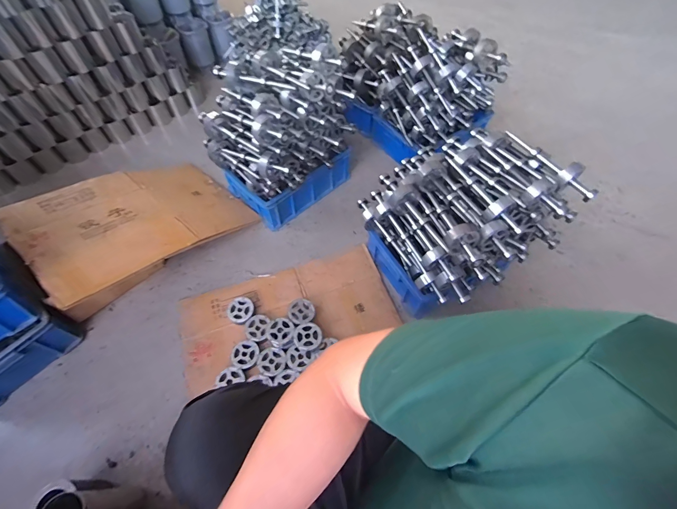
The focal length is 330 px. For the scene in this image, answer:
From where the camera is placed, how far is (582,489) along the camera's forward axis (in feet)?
0.51

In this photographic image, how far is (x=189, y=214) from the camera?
1.12 metres

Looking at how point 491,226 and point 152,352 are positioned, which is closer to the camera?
point 491,226

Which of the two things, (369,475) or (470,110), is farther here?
(470,110)

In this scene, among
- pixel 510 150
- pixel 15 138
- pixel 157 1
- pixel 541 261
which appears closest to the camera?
pixel 510 150

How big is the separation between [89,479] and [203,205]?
81.8 centimetres

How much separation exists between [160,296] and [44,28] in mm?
953

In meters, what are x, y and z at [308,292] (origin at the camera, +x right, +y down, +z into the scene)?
(-0.094, 0.120, 1.049)

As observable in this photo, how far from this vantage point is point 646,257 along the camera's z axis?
1.17 metres

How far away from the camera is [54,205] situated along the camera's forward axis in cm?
101.8

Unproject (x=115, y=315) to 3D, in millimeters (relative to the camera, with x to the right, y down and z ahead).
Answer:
(-671, 183, 1005)

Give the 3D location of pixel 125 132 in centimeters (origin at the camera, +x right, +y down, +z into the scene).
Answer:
(-92.9, -53.3, 145.8)

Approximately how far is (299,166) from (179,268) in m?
0.53

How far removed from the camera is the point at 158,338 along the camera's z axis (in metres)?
0.96

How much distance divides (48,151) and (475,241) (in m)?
1.59

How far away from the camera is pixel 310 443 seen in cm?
33.9

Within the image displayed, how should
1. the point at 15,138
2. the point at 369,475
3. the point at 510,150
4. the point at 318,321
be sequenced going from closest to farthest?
the point at 369,475 < the point at 510,150 < the point at 318,321 < the point at 15,138

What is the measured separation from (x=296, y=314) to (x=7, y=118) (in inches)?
49.26

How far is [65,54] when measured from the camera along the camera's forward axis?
3.819 ft

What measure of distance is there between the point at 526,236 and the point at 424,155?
36.5 centimetres

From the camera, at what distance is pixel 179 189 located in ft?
3.96

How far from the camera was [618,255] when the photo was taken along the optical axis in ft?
3.85

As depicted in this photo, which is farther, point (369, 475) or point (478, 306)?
point (478, 306)
